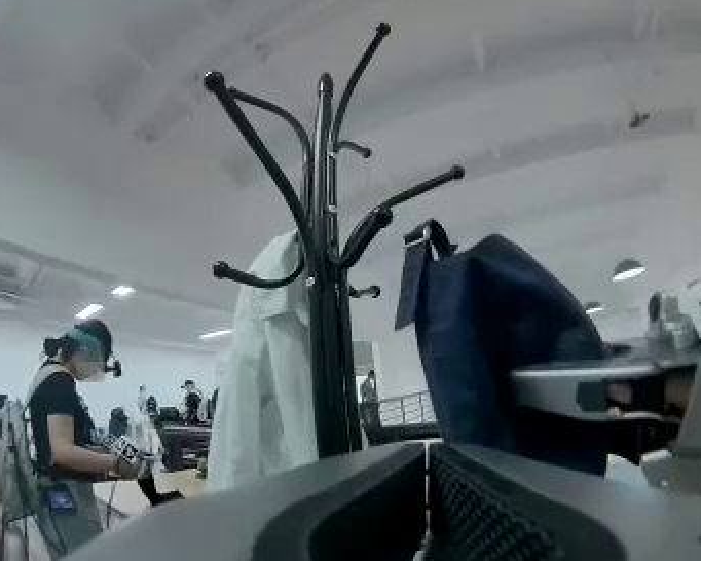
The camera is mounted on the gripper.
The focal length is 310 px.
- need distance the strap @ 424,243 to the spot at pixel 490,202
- 13.6 ft
